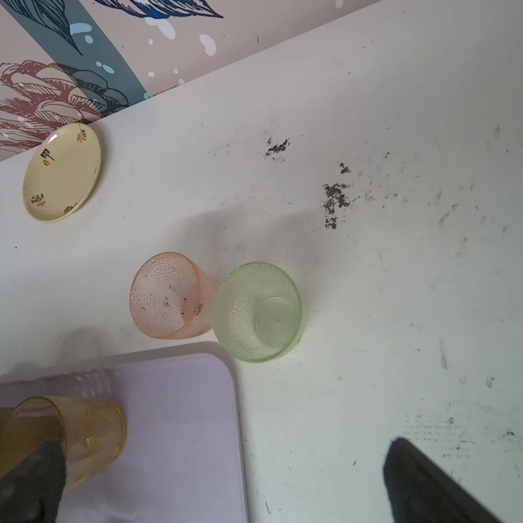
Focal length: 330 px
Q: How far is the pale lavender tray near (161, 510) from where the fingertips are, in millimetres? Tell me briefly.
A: The pale lavender tray near (161, 510) sits 288 mm from the gripper's fingertips.
